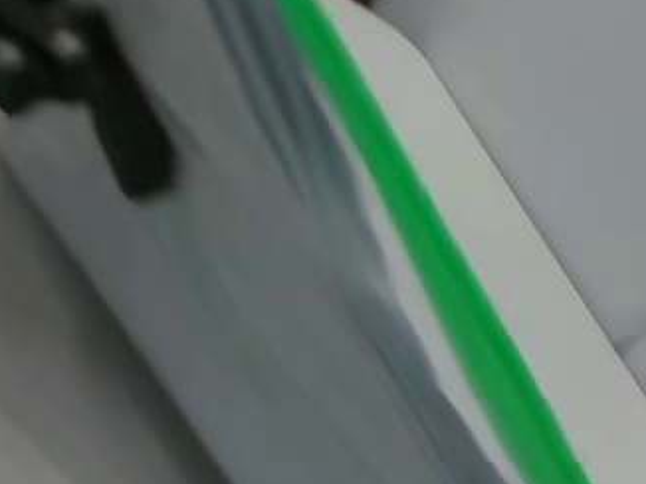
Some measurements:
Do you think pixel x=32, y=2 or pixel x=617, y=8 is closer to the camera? Pixel x=32, y=2
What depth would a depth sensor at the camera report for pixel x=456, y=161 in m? 0.633 metres
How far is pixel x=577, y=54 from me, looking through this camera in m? 0.642 metres
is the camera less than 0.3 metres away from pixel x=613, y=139 No
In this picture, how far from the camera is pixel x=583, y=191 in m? 0.614 metres
